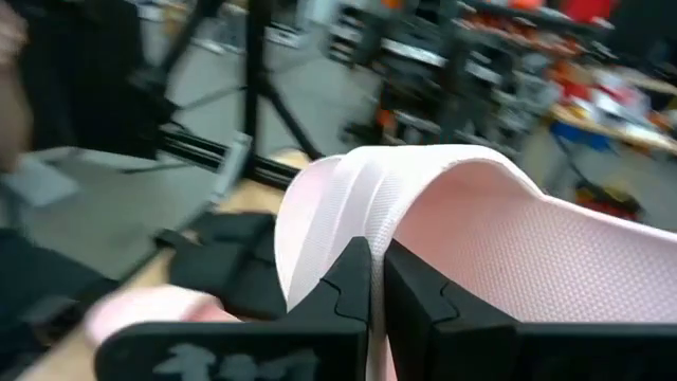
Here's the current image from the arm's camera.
Query: Work out how far the spot at [110, 158] is from the camera's viewpoint.
Result: Approx. 7.1 ft.
Query: how far past the spot at [214, 239] is the spot at [607, 88], depth-wise
Result: Approx. 5.6 ft.
Query: The spot at [190, 257] vs the spot at [78, 296]: how much deeper into the scene is the first?
Result: Approx. 0.3 ft.
Query: The spot at [566, 138]: more than 5.1 ft from the lens or not? (Y/N)
Result: Y.
Query: Length of the straight line joining the spot at [78, 296] and the spot at [214, 239]?
Result: Approx. 0.6 ft.
Query: From the camera, how far is the spot at [91, 146]?
Result: Approx. 7.1 ft.
